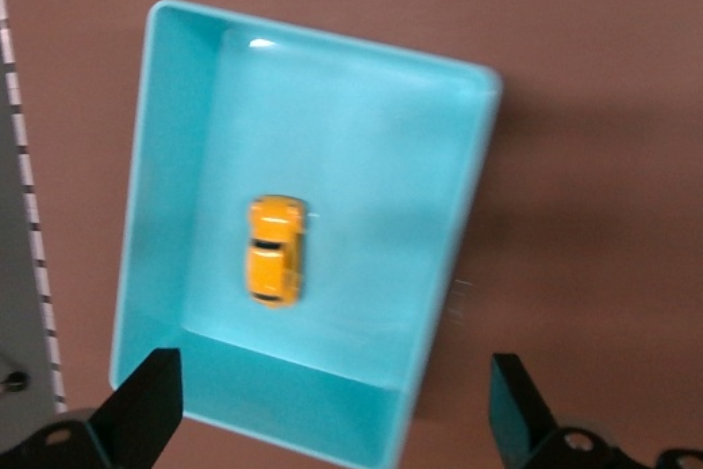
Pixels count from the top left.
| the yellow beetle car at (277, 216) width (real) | 0.047 m. |
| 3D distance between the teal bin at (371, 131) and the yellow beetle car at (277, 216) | 0.110 m. |
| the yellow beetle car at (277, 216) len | 0.103 m. |
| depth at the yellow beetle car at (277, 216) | 0.458 m. |
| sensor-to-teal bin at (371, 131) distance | 0.452 m. |
